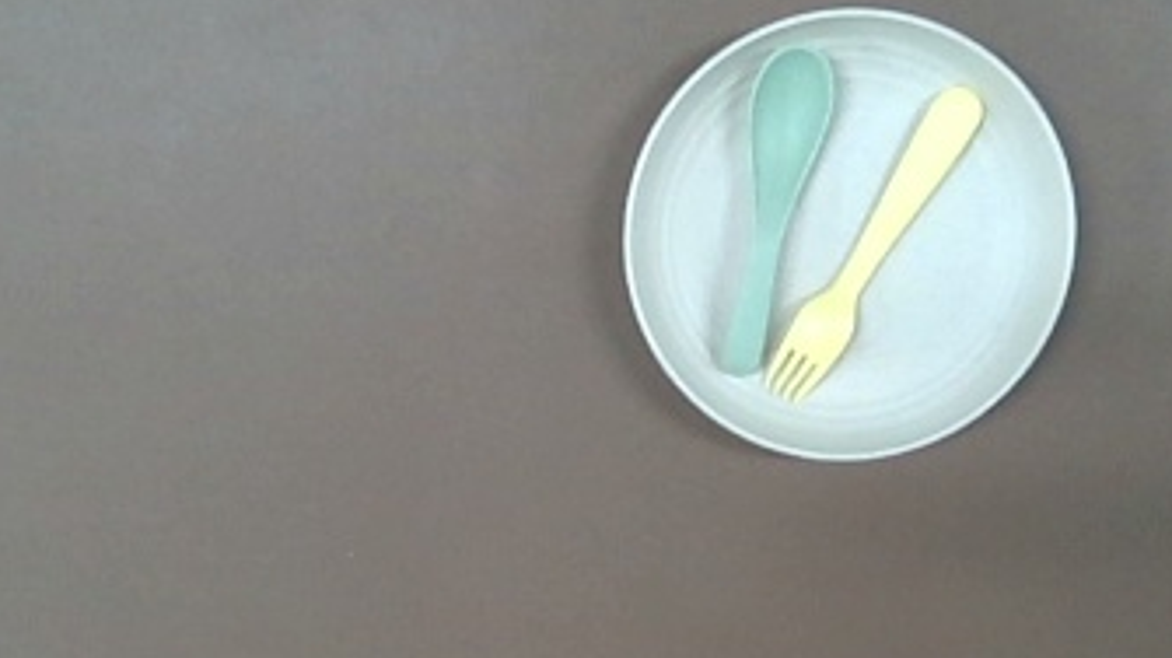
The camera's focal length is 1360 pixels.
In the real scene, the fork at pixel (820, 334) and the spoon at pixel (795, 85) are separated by 11 cm, point to point.
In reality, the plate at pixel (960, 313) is 20 cm wide.
